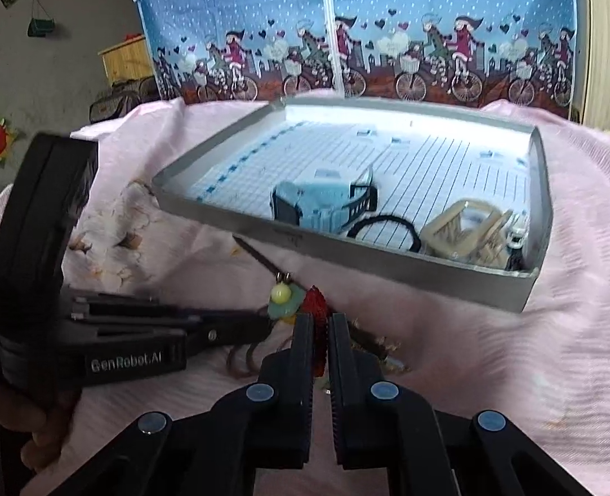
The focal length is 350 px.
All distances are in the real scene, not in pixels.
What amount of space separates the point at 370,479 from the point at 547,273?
17.4 centimetres

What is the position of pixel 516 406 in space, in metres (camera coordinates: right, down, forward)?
(0.095, 0.073, 0.124)

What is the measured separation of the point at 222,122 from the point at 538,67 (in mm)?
917

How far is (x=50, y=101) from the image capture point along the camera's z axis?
5.324 ft

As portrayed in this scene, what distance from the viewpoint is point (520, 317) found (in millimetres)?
168

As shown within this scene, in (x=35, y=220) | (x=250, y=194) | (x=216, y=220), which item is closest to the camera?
(x=35, y=220)

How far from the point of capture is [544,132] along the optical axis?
346mm

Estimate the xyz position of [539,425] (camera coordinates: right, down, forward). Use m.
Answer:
(0.105, 0.082, 0.115)

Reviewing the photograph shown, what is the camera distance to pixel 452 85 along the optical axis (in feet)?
2.83

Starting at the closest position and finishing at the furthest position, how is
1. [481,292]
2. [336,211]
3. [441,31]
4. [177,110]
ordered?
[481,292]
[336,211]
[177,110]
[441,31]

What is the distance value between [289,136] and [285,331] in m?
0.28

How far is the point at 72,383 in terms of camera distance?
0.323 ft

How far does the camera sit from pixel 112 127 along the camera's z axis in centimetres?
62.1

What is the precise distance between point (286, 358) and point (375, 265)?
12.9 cm

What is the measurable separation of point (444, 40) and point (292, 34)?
1.495 feet

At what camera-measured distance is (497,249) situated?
0.19 metres

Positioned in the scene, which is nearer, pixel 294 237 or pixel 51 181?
pixel 51 181

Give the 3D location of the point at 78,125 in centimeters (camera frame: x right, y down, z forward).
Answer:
(-152.6, -80.0, 185.2)

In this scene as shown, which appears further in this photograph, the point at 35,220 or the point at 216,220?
the point at 216,220

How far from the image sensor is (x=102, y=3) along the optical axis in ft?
5.59

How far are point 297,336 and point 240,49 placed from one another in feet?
3.74

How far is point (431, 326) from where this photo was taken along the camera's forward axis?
178 millimetres

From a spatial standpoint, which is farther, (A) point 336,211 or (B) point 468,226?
(A) point 336,211
